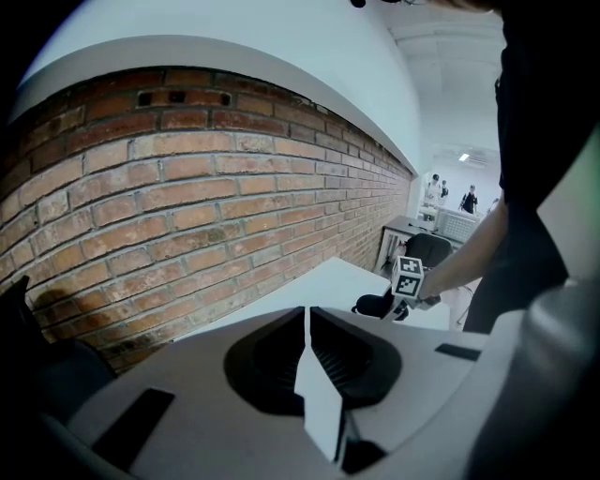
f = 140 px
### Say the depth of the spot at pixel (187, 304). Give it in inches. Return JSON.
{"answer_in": 12.7}

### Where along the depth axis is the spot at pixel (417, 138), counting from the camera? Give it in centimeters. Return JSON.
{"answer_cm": 140.5}

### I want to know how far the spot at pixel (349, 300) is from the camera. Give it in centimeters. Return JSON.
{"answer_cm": 49.6}

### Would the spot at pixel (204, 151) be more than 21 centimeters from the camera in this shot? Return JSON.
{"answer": true}

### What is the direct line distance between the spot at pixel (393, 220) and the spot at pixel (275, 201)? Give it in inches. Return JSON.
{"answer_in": 64.0}

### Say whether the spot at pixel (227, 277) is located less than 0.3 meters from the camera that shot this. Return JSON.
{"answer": false}

